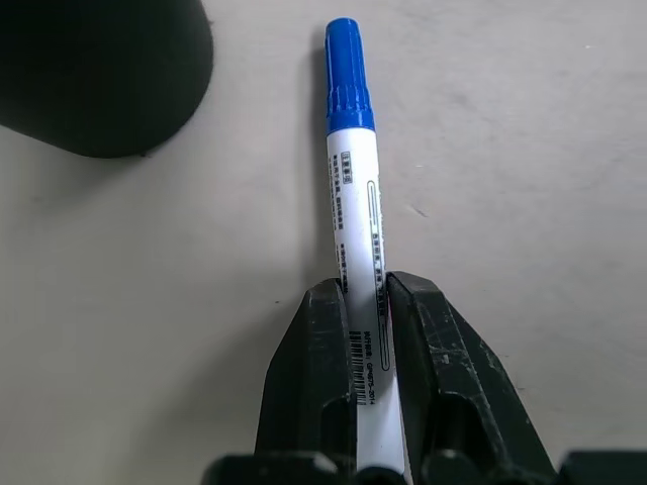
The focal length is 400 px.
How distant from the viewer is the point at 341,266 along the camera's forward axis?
0.102 metres

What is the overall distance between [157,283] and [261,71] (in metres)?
0.068

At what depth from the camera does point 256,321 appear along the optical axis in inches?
4.29

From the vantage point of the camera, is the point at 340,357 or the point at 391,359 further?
the point at 391,359

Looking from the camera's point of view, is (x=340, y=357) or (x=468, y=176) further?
(x=468, y=176)

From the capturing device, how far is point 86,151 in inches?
4.43

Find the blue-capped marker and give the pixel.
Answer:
(362, 253)

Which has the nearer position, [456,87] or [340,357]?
[340,357]

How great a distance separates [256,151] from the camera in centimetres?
11.5

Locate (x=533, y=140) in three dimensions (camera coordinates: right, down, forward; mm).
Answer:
(58, -28, 109)

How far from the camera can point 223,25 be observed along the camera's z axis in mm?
118

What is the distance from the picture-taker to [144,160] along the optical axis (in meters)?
0.115

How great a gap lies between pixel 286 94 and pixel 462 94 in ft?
0.162

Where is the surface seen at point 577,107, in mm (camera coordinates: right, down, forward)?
(70, -38, 109)

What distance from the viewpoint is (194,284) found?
0.110 metres

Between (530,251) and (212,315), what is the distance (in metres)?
0.088

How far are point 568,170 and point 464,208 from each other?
3.1cm

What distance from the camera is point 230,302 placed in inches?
4.32
